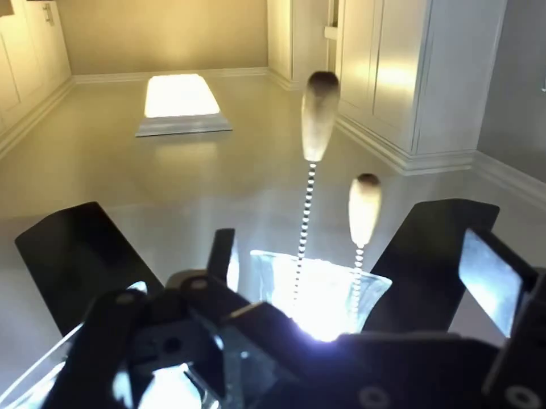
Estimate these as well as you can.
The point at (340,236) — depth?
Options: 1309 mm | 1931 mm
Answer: 1309 mm
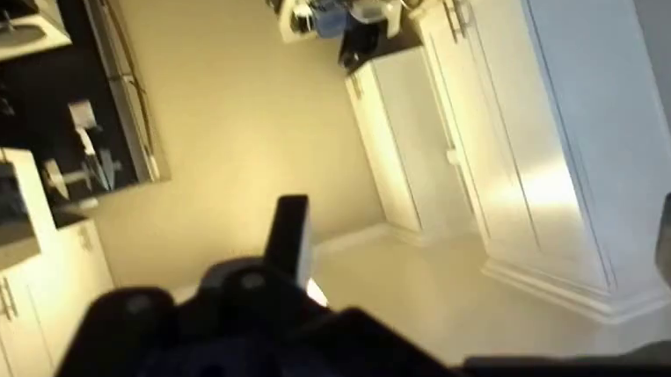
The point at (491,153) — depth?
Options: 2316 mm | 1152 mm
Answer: 2316 mm
